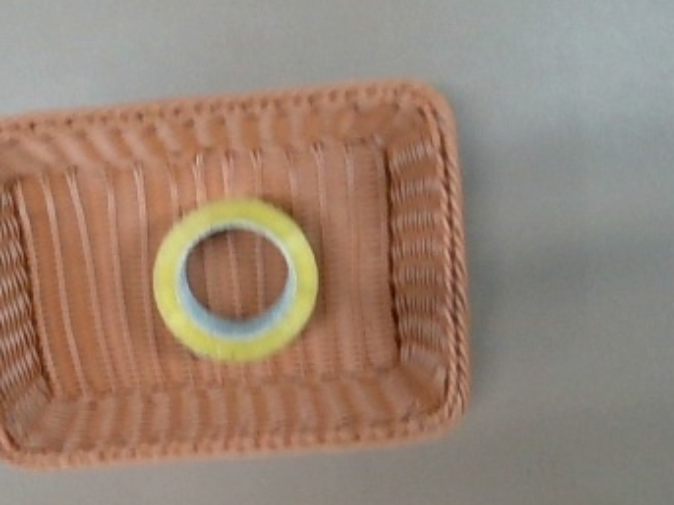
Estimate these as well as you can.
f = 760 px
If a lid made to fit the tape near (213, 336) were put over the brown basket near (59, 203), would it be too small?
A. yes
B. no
A

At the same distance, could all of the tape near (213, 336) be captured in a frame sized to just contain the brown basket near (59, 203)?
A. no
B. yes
B

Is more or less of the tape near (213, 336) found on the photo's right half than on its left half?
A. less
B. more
A

